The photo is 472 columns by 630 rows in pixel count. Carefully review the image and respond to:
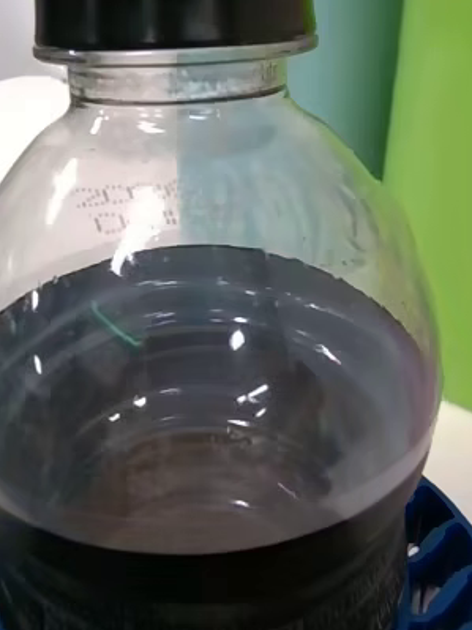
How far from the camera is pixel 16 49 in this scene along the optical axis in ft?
2.523

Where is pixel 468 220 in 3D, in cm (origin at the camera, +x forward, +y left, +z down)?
(26.3, -9.7, -4.0)

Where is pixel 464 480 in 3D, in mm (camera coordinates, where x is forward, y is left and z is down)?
(283, -99, 71)

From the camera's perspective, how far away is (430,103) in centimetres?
25.6

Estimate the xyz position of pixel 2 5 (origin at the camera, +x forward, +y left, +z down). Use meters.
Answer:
(0.748, 0.302, -0.400)

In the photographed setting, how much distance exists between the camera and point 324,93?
32.3cm

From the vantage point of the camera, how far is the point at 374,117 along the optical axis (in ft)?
1.126

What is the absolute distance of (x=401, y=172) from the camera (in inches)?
11.42

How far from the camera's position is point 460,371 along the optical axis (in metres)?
0.305

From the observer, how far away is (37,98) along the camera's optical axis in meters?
0.727

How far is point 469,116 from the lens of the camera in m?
0.241

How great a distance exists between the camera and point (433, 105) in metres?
0.254
